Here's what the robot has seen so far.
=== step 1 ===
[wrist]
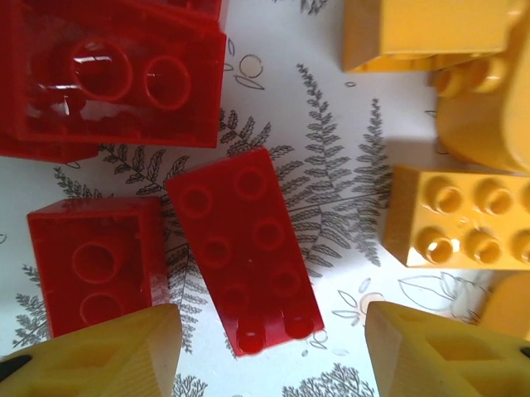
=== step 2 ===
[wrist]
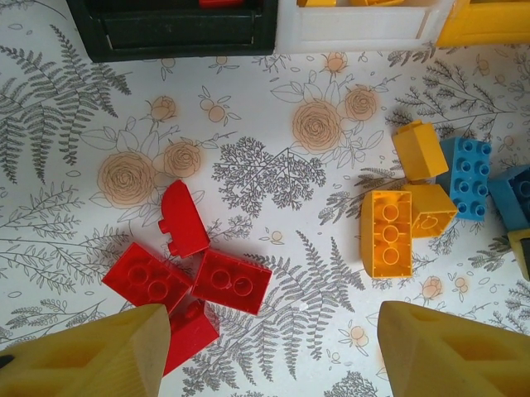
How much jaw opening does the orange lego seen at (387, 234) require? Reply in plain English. Edge to edge, the orange lego seen at (387, 234) spans 3.7 centimetres.
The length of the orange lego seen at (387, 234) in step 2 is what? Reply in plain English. Based on the photo, the length of the orange lego seen at (387, 234) in step 2 is estimated at 6.3 centimetres.
